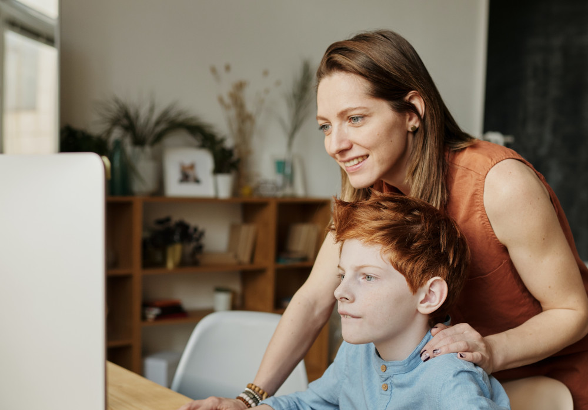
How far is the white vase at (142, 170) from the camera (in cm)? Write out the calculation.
Endpoints: (144, 147), (146, 194)
Physical span ≈ 28.7 cm
Span in pixels = √((146 − 144)² + (194 − 147)²) = 47 px
Focal length ≈ 560 px
Distance = focal length × physical span / span in pixels = 560 × 28.7 / 47 = 342.0 cm
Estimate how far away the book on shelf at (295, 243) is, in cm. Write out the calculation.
Endpoints: (278, 255), (314, 255)
Physical span ≈ 25.2 cm
Span in pixels = 314 − 278 = 36 px
Distance = focal length × physical span / span in pixels = 560 × 25.2 / 36 = 392.0 cm
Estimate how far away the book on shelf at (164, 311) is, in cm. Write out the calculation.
Endpoints: (142, 312), (183, 306)
Physical span ≈ 25.8 cm
Span in pixels = √((183 − 142)² + (312 − 306)²) = 41 px
Distance = focal length × physical span / span in pixels = 560 × 25.8 / 41 = 352.4 cm
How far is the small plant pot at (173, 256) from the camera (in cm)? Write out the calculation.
Endpoints: (174, 243), (173, 268)
Physical span ≈ 15.6 cm
Span in pixels = √((174 − 173)² + (268 − 243)²) = 25 px
Distance = focal length × physical span / span in pixels = 560 × 15.6 / 25 = 349.4 cm
